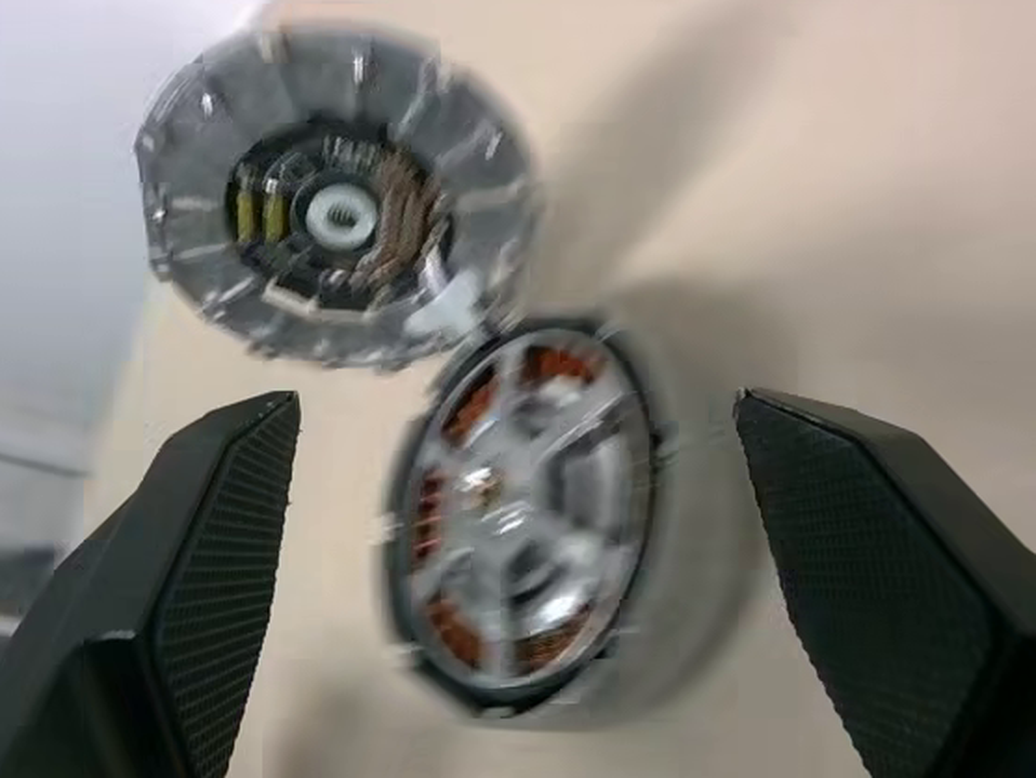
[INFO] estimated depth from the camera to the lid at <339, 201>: 17 cm.
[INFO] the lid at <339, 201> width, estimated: 9 cm.
